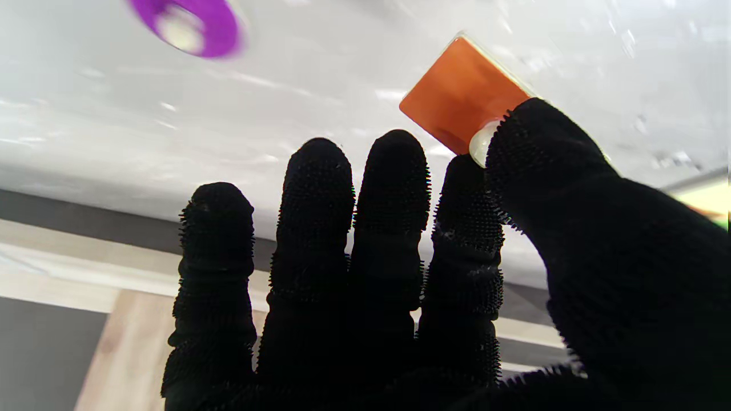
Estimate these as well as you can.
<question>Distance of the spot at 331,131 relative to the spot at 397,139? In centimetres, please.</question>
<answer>The distance of the spot at 397,139 from the spot at 331,131 is about 10.4 centimeters.</answer>
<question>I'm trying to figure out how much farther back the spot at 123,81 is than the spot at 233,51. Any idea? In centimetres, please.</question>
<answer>Compared with the spot at 233,51, the spot at 123,81 is farther from the lens by 3.2 centimeters.</answer>
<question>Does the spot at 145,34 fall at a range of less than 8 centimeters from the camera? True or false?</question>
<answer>false</answer>
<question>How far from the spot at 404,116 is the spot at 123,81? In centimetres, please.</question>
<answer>A string stretched from the spot at 123,81 to the spot at 404,116 would measure 15.2 centimeters.</answer>
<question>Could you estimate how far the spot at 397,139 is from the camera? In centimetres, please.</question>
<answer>Along the camera's viewing axis, the spot at 397,139 is 9.3 centimeters out.</answer>
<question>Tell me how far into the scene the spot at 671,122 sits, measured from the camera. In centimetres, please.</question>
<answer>In this image, the depth of the spot at 671,122 is roughly 14.6 centimeters.</answer>
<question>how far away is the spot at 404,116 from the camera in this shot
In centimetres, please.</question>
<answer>Relative to the camera, the spot at 404,116 sits at a depth of 16.8 centimeters.</answer>
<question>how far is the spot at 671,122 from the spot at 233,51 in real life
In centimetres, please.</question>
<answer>The direct distance between the spot at 233,51 and the spot at 671,122 works out to 20.5 centimeters.</answer>
